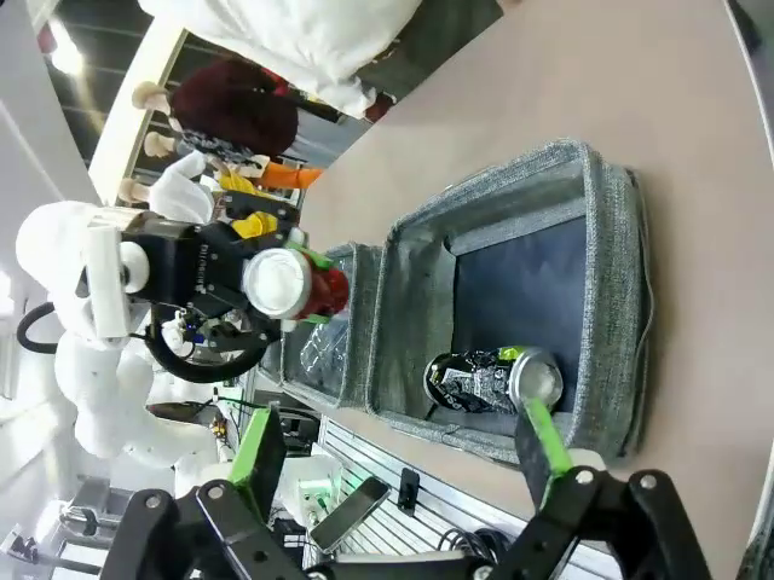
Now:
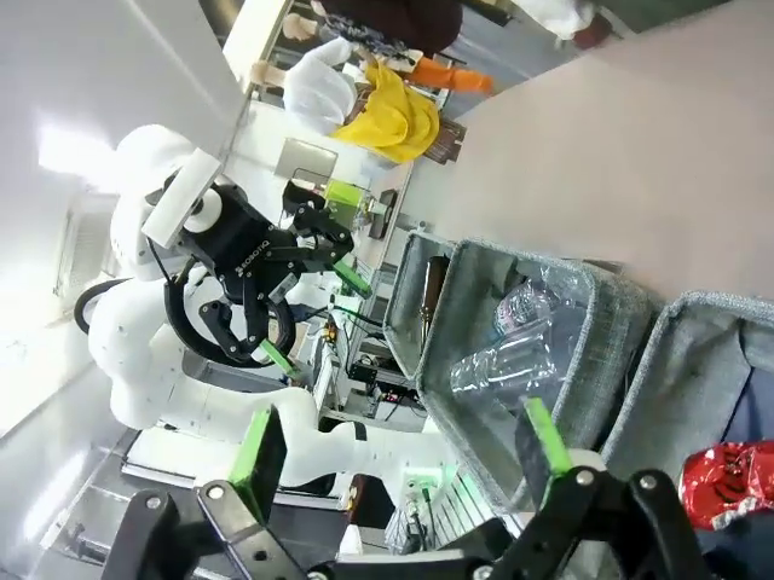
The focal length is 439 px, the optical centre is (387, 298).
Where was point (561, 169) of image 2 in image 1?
[359, 210]
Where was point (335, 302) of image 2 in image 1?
[219, 394]
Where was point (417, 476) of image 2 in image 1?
[310, 489]
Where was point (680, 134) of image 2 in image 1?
[417, 159]
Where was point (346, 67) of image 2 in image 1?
[202, 178]
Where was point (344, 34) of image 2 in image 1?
[198, 147]
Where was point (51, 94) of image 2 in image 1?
out of view
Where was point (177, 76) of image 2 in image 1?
[51, 199]
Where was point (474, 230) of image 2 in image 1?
hidden
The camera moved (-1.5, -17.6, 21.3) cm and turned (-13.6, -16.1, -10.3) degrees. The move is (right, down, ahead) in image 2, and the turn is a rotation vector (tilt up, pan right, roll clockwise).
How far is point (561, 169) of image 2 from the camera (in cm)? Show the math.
In image 1: (359, 210)
Lens distortion: too large to triangulate
Estimated depth ≈ 54.9 cm
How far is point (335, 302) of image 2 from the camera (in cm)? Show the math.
In image 1: (219, 394)
Lens distortion: too large to triangulate
Estimated depth ≈ 237.8 cm
